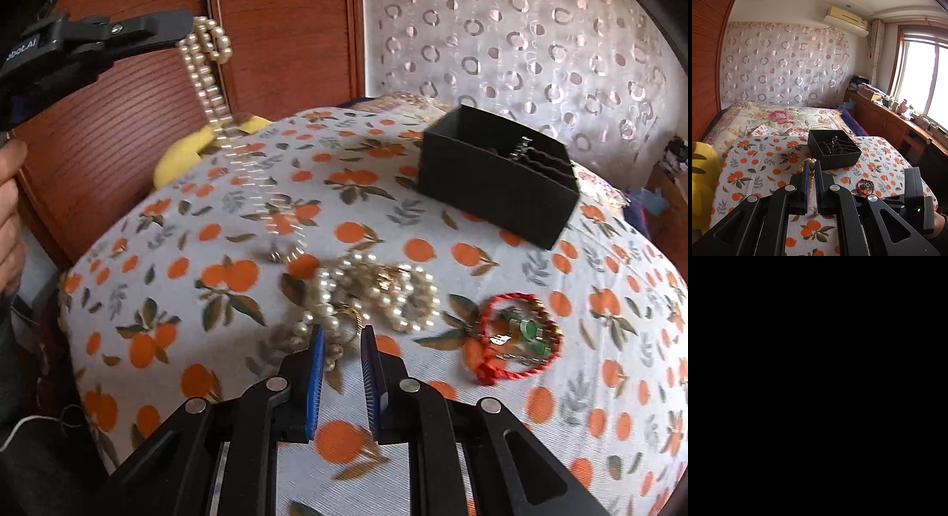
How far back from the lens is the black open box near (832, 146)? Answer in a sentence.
From the look of it, the black open box near (832, 146) is 39.0 centimeters from the camera.
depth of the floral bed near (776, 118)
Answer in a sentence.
The floral bed near (776, 118) sits 113.9 centimeters from the camera.
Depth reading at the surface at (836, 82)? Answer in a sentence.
The depth of the surface at (836, 82) is 222.5 centimeters.
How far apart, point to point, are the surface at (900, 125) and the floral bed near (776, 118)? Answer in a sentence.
The segment joining the surface at (900, 125) and the floral bed near (776, 118) has a length of 143.9 centimeters.
